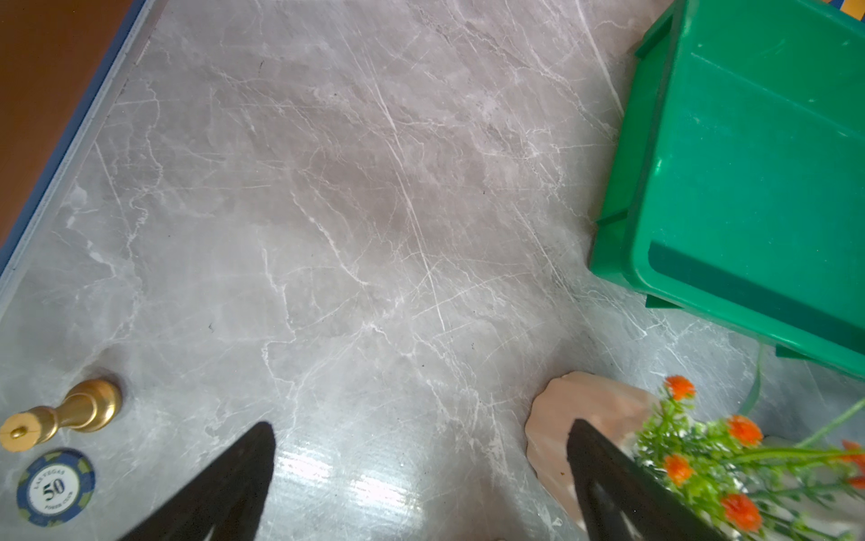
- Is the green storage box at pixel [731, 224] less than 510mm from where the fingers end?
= yes
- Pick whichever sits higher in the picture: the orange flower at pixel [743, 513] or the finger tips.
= the finger tips
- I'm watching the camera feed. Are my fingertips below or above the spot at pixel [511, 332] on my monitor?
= below
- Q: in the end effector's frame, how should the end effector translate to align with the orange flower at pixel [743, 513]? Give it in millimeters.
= right: 95; down: 15
